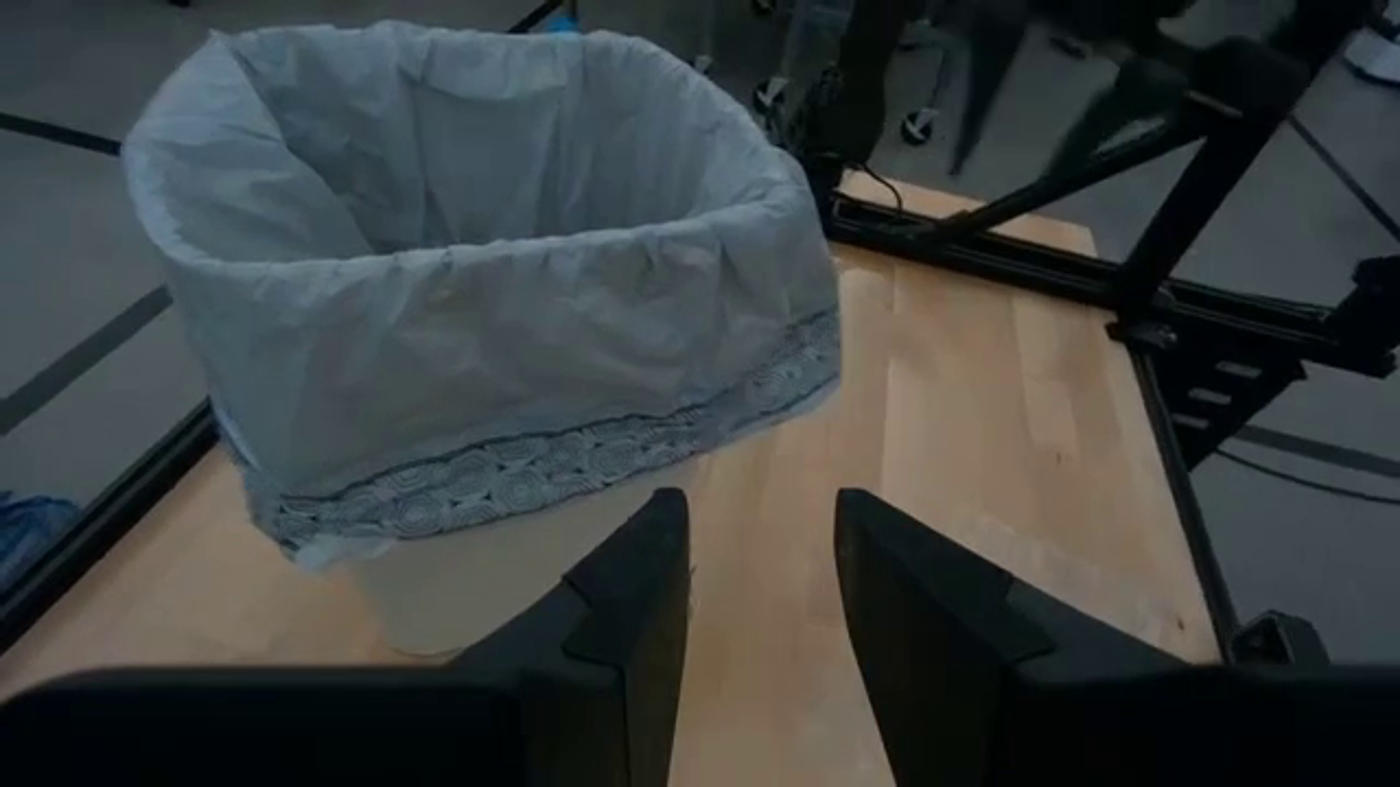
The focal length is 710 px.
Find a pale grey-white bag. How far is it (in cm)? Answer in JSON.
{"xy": [484, 285], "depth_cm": 22.0}
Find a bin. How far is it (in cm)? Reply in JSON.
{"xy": [537, 339], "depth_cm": 23.8}
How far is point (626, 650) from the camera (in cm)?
6.1
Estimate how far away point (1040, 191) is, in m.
0.715
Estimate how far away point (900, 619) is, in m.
0.080
